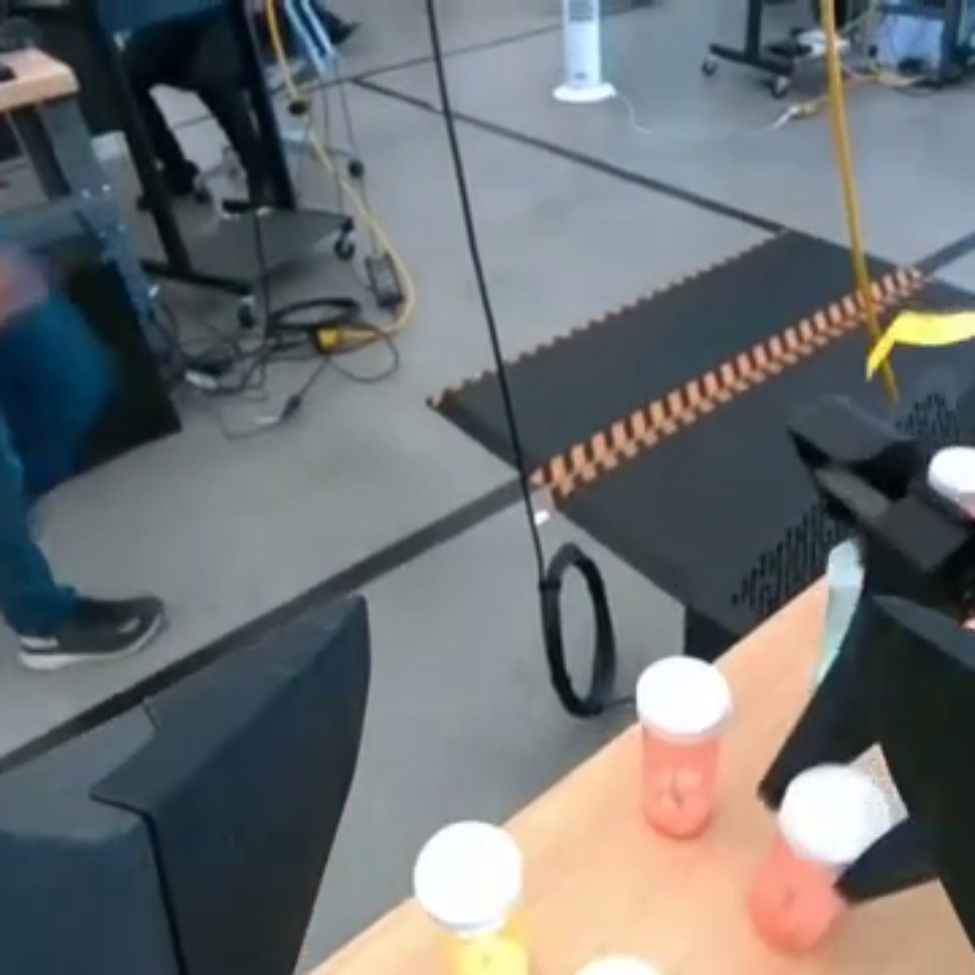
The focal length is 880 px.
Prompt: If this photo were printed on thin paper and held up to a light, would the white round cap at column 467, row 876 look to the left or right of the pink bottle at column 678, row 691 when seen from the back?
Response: Right

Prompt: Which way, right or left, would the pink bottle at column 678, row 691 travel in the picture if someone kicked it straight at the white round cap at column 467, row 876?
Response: Left

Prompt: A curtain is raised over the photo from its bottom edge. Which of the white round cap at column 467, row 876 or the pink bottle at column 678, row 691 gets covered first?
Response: The white round cap

